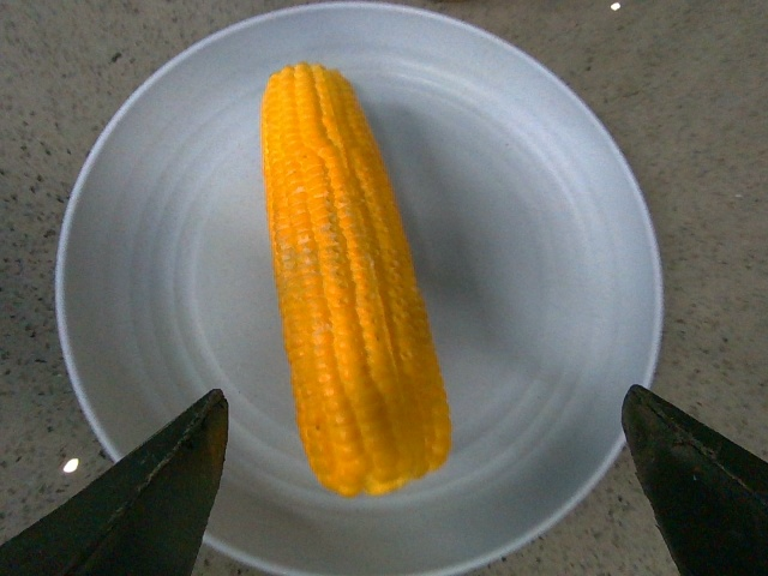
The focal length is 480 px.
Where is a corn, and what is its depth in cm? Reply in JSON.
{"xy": [366, 381], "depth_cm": 14.4}
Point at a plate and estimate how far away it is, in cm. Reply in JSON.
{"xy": [529, 228], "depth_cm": 21.3}
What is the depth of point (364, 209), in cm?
16.0
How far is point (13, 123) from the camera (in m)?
0.20
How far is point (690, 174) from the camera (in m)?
0.24
